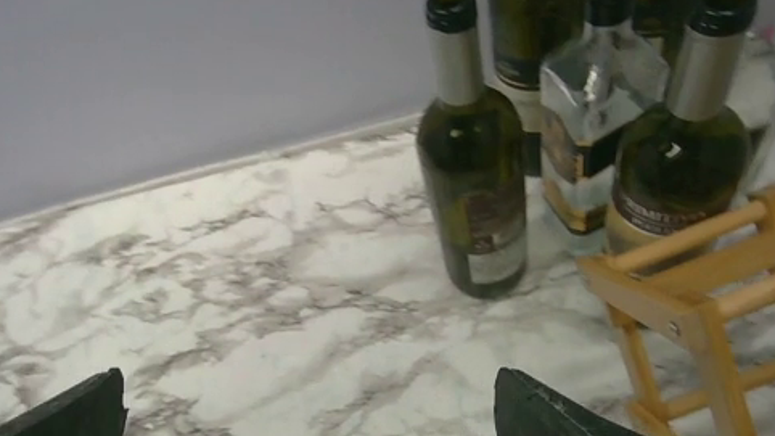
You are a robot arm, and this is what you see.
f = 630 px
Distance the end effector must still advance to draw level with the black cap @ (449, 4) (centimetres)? 27 centimetres
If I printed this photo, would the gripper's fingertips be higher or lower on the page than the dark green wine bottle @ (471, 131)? lower
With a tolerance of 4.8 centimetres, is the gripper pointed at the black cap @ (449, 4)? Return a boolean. false
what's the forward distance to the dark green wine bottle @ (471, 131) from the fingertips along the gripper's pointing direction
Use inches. 11 inches
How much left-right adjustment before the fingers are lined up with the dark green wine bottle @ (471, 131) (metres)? 0.10 metres right
